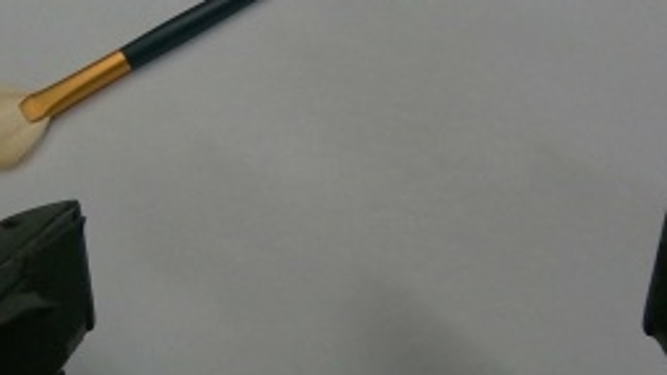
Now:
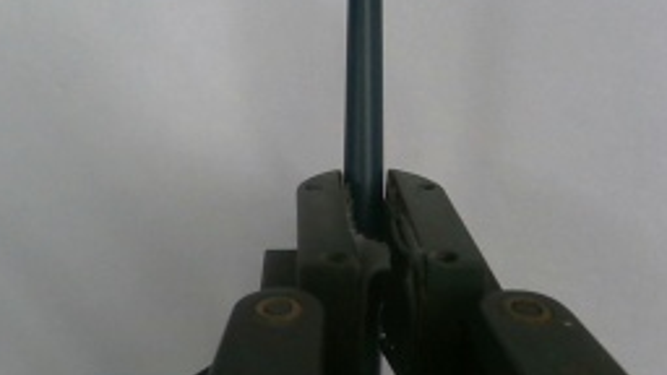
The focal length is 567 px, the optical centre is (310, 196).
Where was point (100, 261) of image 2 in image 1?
[8, 84]
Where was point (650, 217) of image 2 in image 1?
out of view
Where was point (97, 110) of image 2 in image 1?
out of view
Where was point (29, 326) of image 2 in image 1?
out of view
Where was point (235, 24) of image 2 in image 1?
out of view
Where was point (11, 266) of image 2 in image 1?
out of view
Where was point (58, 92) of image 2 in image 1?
out of view
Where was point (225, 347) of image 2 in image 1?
on the gripper
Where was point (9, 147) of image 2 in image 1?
out of view
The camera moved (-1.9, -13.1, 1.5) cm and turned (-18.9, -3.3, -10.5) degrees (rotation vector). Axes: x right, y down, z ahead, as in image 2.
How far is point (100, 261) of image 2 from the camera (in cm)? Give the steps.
Match in image 1: (8, 84)
Lens distortion: small
Corrected for the turn = (8, 84) rotated by (18.9, 3.3, 10.5) degrees = (54, -185)
Disparity in y = -185 - 261 = -446 px
Pixels from centre = -185 - 196 = -381 px
Depth = (focal length * move down - pixels from centre * move ahead) / disparity = (567 * (-13.1) - (-381) * 1.5) / (-446) = (-7427.7 - (-571.5)) / (-446) = -6856.2 / (-446) = 15.4 cm
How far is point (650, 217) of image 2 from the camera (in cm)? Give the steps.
Match in image 1: out of view, so can't triangulate
Depth by eye ≈ 14.5 cm
